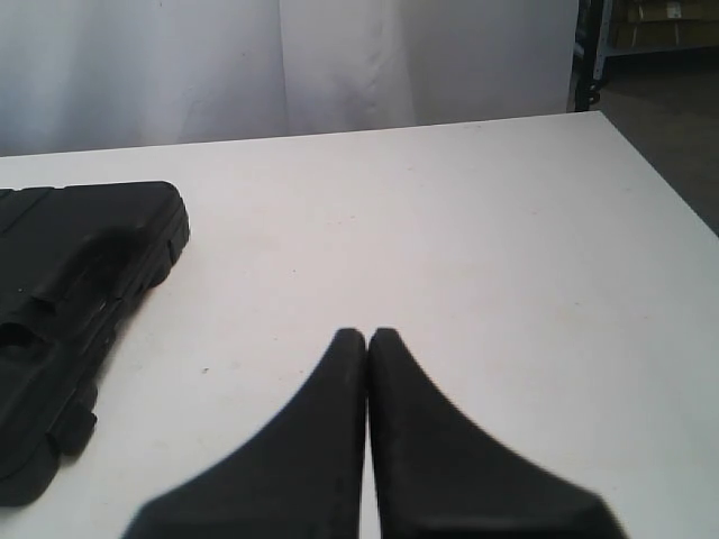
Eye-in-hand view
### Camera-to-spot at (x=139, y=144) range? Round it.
Roughly 32 inches

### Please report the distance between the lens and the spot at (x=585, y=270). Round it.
Roughly 17 inches

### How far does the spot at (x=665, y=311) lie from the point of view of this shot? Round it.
Roughly 15 inches

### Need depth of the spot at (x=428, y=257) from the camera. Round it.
Roughly 18 inches

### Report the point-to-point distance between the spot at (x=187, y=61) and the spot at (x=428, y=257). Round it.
Roughly 20 inches

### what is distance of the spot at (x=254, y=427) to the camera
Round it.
Roughly 13 inches

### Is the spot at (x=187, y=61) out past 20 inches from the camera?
Yes

